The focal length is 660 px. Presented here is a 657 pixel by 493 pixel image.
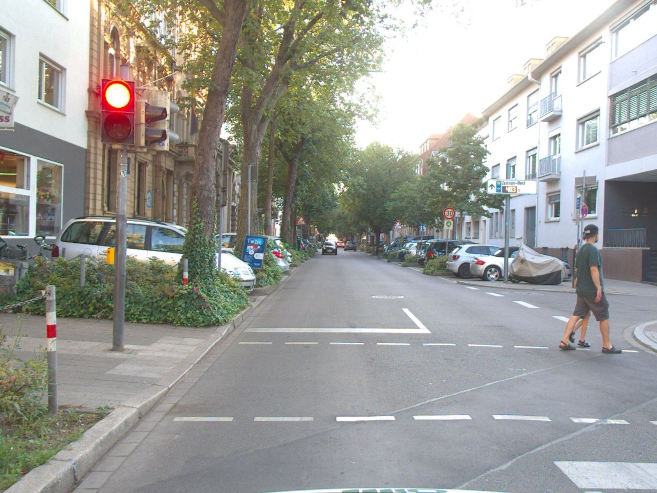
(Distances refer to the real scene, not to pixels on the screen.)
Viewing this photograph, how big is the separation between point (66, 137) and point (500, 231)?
31574 millimetres

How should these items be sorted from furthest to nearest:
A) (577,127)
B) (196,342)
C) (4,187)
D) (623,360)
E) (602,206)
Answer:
(577,127) → (602,206) → (4,187) → (196,342) → (623,360)

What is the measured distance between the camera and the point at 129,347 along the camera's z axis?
8726mm

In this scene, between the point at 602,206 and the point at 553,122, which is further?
the point at 553,122

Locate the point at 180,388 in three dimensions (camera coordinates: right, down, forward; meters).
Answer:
(-1.54, 1.41, 7.01)

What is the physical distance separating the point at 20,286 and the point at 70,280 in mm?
1018

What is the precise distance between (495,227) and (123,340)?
4092cm

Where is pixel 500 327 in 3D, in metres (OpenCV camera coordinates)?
(3.05, 1.37, 11.65)

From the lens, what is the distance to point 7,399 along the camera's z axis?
476 centimetres

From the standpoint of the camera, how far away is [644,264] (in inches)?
955

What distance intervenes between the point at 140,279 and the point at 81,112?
12.4 metres

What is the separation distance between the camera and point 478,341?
32.8 feet

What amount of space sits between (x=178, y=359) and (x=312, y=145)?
2967 centimetres

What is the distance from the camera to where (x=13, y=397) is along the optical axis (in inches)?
187

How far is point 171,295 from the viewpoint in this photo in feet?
35.9

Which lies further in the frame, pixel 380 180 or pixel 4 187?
pixel 380 180

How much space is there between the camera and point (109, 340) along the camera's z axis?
9150 millimetres

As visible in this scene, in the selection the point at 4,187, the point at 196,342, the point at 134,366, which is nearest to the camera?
the point at 134,366

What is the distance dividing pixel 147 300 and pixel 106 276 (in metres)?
0.95

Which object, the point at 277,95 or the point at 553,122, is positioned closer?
the point at 277,95

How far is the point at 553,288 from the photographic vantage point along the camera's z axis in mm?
21451

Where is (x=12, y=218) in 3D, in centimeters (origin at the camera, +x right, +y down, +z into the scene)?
(-885, -74, 1905)

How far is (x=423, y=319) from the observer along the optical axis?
1244cm
